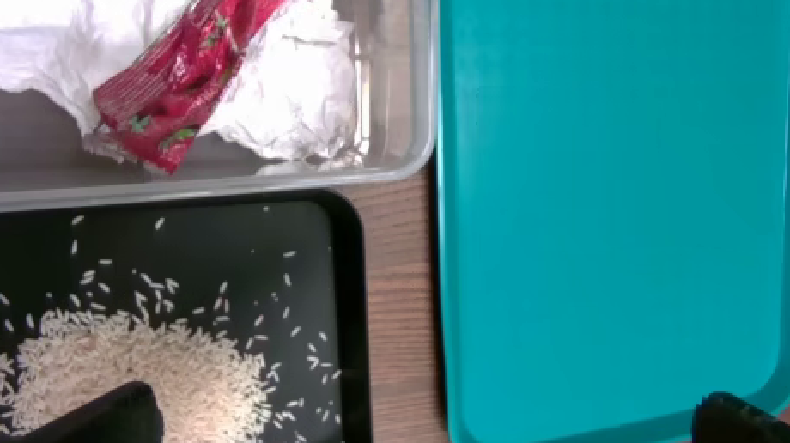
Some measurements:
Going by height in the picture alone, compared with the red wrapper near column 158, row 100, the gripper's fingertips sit lower.
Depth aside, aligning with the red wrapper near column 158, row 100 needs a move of 11.7 cm left and 1.2 cm up.
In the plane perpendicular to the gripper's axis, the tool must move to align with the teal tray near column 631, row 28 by 13.5 cm right and 2.2 cm up.
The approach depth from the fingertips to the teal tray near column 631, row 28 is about 32.0 cm.
